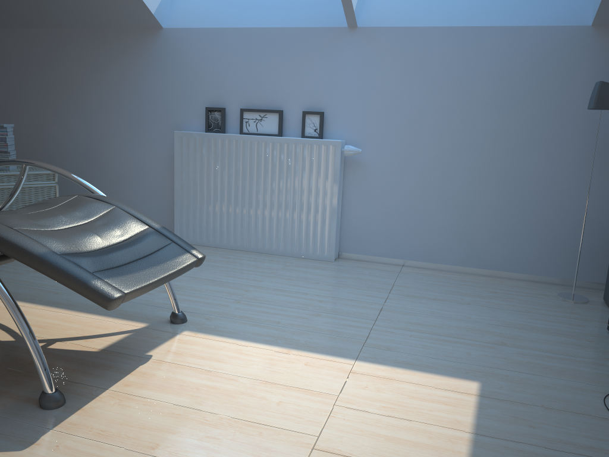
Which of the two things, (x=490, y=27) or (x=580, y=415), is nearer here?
(x=580, y=415)

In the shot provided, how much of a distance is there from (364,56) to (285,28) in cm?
56

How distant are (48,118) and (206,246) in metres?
1.68

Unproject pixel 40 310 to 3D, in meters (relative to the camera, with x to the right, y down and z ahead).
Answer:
(-1.21, 0.38, 2.42)

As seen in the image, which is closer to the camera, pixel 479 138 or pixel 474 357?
pixel 474 357

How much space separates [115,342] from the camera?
212cm

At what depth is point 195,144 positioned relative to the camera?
3.65 m

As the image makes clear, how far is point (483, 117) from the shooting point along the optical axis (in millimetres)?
3190

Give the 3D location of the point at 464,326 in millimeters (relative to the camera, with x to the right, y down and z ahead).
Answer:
(748, 458, 2470)

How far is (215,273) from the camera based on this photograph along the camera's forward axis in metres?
3.12

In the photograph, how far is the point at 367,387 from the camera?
185 centimetres

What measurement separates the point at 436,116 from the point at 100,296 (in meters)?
2.37

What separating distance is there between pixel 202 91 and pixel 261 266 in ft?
4.40

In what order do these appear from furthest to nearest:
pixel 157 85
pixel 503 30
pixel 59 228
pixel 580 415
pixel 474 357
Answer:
pixel 157 85
pixel 503 30
pixel 474 357
pixel 59 228
pixel 580 415

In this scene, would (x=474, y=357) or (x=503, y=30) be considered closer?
(x=474, y=357)

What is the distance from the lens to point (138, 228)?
2.14m

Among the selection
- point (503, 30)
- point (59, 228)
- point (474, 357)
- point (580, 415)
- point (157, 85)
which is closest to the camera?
point (580, 415)

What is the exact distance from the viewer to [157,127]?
3852mm

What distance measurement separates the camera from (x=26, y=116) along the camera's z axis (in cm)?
418

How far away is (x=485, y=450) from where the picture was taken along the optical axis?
1.52 m

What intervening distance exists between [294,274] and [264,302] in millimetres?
551

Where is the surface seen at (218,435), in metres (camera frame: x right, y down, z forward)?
(-0.25, 0.60, 1.53)

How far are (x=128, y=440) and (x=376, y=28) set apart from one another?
2.74 m
